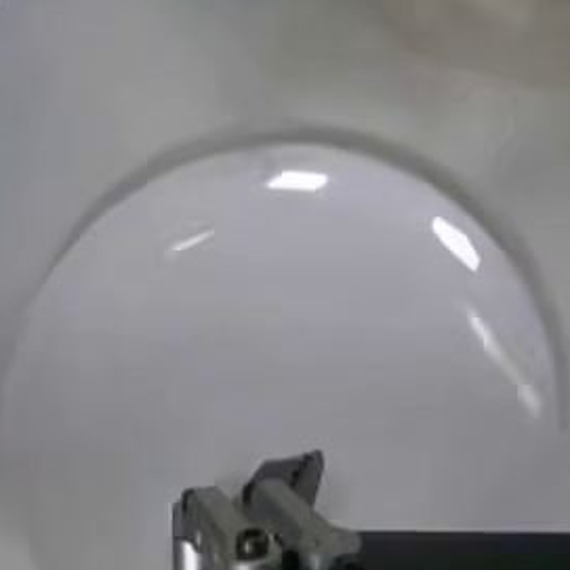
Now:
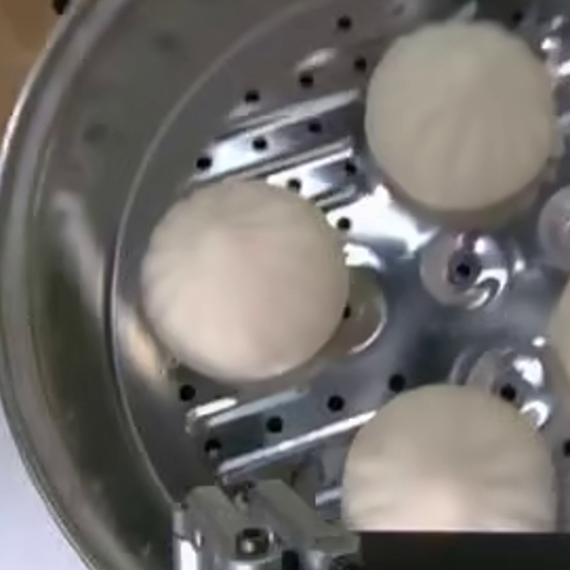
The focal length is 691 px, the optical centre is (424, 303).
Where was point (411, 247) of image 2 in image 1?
out of view
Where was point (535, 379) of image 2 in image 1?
out of view
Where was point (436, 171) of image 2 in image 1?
out of view
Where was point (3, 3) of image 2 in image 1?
out of view
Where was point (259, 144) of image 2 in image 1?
out of view
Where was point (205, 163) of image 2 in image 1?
out of view
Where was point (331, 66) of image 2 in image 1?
out of view
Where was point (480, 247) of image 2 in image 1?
out of view
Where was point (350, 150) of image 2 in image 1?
out of view
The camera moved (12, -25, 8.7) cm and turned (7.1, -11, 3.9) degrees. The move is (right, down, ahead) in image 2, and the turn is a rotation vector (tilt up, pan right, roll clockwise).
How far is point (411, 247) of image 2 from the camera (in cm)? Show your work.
In image 1: out of view, so can't triangulate
Depth: about 28.7 cm
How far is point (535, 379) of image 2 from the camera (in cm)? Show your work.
In image 1: out of view, so can't triangulate
Depth: about 27.3 cm
